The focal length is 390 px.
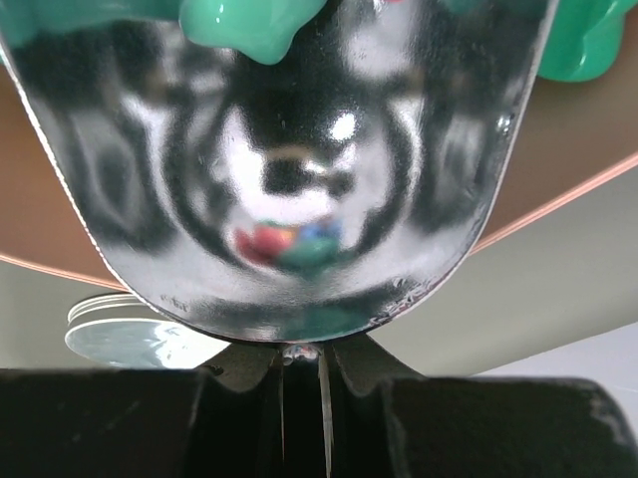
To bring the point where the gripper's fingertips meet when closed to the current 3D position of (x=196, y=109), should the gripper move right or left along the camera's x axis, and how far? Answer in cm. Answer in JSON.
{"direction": "left", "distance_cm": 1.8}

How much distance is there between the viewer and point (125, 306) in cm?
17.8

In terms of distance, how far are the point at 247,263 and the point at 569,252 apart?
147 millimetres

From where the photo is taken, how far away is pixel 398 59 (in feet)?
0.218

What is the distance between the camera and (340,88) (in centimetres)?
6.9

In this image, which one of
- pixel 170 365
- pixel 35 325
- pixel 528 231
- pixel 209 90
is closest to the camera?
pixel 209 90

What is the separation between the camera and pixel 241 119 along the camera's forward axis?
0.070 metres

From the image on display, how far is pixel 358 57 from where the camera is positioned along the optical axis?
0.067m

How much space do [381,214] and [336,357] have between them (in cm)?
3.1

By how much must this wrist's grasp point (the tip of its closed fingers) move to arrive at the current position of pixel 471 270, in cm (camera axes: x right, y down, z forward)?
(7.2, -0.8, 2.5)

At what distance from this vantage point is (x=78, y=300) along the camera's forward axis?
18.3 centimetres

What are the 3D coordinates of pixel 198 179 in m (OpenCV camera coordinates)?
(-0.023, -0.012, 0.074)

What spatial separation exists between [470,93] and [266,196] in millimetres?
42

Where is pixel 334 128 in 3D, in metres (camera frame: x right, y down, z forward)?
(0.003, -0.021, 0.071)

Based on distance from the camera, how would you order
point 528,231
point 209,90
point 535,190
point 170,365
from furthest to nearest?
point 170,365 → point 528,231 → point 535,190 → point 209,90

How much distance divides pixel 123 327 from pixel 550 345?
273 millimetres

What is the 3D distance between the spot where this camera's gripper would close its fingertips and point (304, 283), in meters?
0.065

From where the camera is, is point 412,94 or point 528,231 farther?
point 528,231

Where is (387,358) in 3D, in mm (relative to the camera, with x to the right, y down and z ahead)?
(14, 24, 82)

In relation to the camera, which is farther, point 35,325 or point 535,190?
point 35,325

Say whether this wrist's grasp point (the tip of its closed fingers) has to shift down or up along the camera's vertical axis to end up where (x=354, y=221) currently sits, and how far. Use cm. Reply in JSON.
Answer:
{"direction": "up", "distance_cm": 2.4}

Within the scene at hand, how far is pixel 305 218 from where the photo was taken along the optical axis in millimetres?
78

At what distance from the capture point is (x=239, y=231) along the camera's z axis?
0.079m

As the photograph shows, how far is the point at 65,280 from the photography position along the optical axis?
16.7cm

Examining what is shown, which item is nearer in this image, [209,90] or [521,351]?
[209,90]

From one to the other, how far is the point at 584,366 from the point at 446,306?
19.2 centimetres
